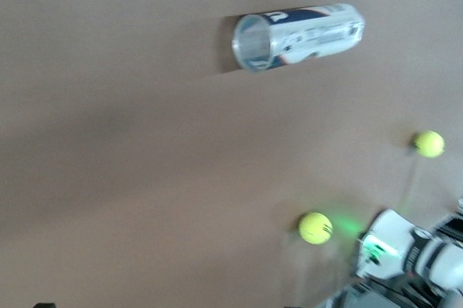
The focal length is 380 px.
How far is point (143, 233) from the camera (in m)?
0.58
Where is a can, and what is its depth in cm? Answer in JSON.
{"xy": [298, 36], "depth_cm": 52.1}
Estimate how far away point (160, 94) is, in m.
0.50
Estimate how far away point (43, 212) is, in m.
0.47
